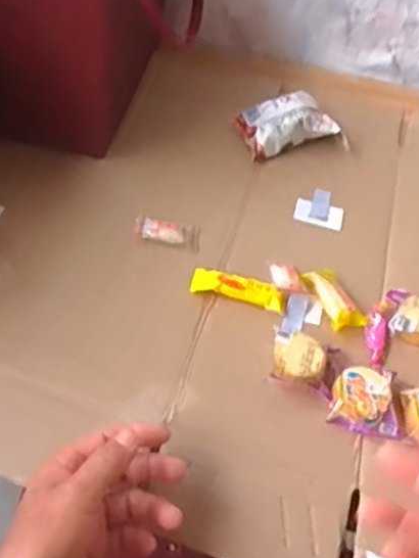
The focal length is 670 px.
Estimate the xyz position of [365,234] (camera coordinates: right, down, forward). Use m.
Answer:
(0.149, -0.044, 0.651)

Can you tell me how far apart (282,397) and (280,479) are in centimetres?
6.0

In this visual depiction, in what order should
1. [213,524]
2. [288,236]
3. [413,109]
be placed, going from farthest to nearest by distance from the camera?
[413,109] > [288,236] > [213,524]

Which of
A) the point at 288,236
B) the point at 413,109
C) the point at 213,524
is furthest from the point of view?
the point at 413,109

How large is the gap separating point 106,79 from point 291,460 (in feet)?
1.594

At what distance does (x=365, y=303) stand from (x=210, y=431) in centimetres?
18.4

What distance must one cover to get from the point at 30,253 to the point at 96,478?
26.8 cm

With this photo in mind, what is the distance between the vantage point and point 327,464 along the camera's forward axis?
49.4 cm

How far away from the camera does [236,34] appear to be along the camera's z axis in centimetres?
82.8

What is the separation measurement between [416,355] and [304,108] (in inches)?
10.91

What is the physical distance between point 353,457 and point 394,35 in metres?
0.526

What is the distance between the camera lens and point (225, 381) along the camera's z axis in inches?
20.61

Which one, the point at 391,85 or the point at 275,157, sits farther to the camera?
the point at 391,85

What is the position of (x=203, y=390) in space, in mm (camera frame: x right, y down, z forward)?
(-5, 85, 519)

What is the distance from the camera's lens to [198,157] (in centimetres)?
68.1

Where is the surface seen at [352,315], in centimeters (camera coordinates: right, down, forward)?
(11.6, 2.9, 55.8)

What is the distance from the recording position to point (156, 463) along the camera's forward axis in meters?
0.450

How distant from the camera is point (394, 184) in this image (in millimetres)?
699

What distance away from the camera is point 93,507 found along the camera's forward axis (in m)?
0.392

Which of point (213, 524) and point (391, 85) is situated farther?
point (391, 85)

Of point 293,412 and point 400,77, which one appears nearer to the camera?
point 293,412

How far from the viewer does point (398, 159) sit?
0.725m

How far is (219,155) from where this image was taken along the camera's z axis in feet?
2.251
